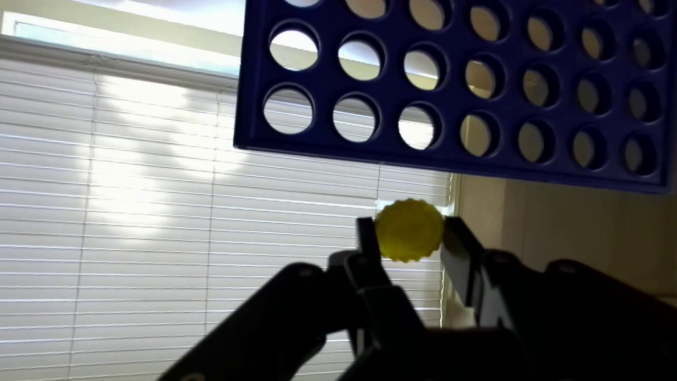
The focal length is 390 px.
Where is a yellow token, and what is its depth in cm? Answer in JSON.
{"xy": [410, 221], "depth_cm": 16.0}
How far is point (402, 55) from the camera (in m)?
0.20
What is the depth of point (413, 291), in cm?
85.9
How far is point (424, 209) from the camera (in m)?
0.16
